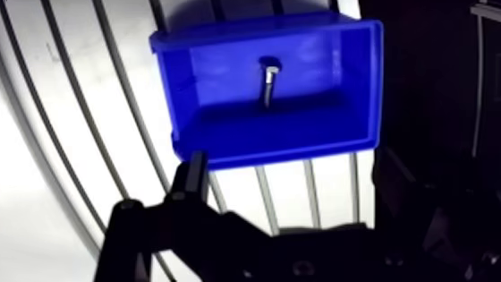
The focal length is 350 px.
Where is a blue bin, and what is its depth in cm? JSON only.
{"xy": [320, 120], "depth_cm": 29.3}
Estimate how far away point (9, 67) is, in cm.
29.4
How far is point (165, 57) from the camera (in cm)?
26.4
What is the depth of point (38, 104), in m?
0.315
